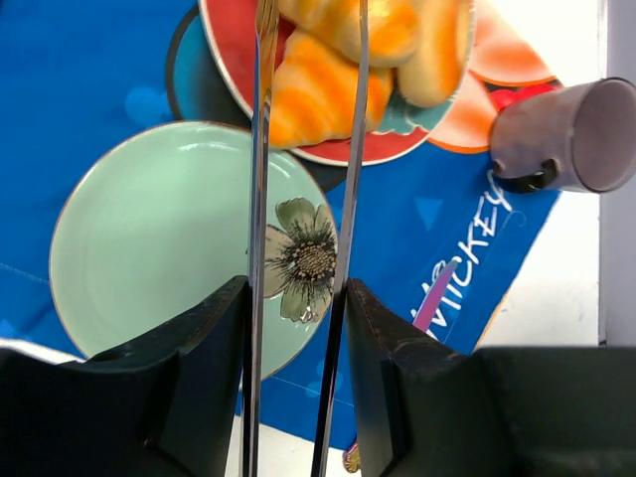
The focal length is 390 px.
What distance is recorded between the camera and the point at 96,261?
10.21 inches

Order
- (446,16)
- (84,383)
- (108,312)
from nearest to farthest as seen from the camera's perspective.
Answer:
(84,383), (446,16), (108,312)

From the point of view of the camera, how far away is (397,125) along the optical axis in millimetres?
312

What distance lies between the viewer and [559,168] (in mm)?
303

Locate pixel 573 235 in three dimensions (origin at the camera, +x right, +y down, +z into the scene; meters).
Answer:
(0.295, -0.008, 0.432)

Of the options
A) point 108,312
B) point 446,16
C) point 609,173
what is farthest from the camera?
point 609,173

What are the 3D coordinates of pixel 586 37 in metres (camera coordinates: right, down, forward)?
(0.280, -0.207, 0.391)

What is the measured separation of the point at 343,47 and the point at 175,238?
16.9cm

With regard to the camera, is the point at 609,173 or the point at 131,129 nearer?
the point at 131,129

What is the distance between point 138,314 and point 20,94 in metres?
0.16

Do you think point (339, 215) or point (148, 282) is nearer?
point (148, 282)

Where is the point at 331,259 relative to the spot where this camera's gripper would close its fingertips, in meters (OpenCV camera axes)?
(0.022, -0.003, 0.162)

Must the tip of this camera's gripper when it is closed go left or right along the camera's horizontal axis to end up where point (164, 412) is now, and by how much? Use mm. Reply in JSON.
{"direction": "left", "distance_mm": 20}

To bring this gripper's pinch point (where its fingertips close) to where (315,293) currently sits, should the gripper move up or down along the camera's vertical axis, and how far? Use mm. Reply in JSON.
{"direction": "down", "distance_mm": 25}

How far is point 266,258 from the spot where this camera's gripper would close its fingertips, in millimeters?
158

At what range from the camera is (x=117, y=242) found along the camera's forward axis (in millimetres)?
263

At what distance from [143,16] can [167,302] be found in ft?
0.63

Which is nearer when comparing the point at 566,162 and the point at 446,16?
the point at 446,16

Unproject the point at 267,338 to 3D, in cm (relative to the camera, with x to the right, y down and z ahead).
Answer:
(-3.4, 7.7, 31.2)

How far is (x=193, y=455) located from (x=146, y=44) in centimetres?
25.6

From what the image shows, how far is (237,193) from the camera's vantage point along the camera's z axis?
0.29m

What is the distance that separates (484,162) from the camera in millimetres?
368

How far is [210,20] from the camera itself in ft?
0.80

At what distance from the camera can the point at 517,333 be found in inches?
16.84

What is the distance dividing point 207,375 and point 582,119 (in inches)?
15.23

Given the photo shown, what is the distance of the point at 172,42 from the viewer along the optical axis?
25.7 cm

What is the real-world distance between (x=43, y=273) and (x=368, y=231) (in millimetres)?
242
